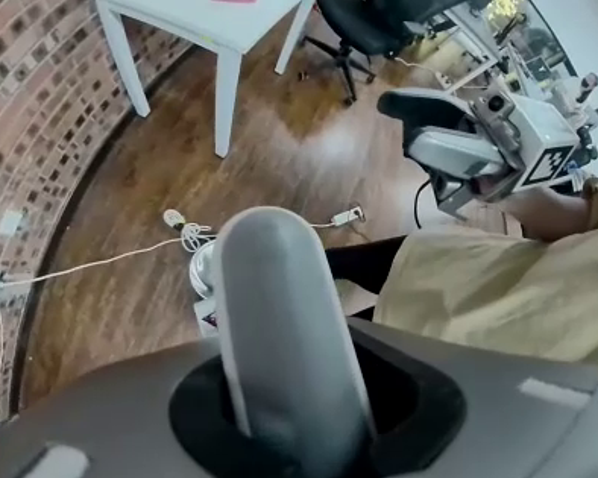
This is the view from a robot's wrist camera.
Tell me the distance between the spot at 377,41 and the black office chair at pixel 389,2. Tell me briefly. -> Just about 40.1 cm.
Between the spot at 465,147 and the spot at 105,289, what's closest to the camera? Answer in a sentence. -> I'd say the spot at 465,147.
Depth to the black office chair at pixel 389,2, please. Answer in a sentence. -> I'd estimate 90.4 cm.
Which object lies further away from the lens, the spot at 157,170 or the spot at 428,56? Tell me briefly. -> the spot at 428,56
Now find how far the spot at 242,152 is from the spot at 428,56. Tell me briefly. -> About 261.6 cm apart.
